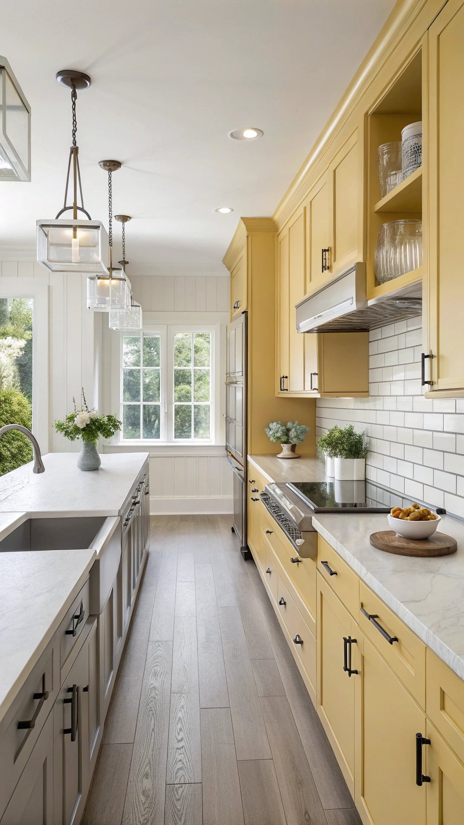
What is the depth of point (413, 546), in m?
1.659
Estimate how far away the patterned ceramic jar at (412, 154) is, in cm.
187.3
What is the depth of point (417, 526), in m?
1.694
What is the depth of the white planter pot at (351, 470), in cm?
306.1
